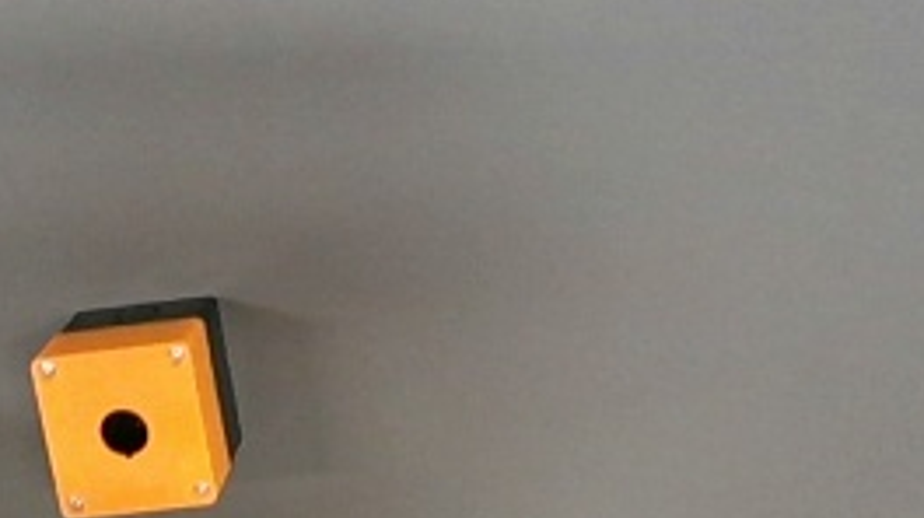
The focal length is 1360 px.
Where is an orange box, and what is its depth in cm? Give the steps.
Position in the image: (131, 386)
Edge pixels: (121, 311), (151, 508)
Apparent span = √((151 − 121)² + (508 − 311)²) = 199 px
True span ≈ 8.9 cm
Depth = focal length × true span ÷ apparent span = 1360 × 8.9 ÷ 199 = 60.8 cm
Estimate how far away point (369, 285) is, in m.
0.643
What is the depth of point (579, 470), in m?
0.658
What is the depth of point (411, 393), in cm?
65.2
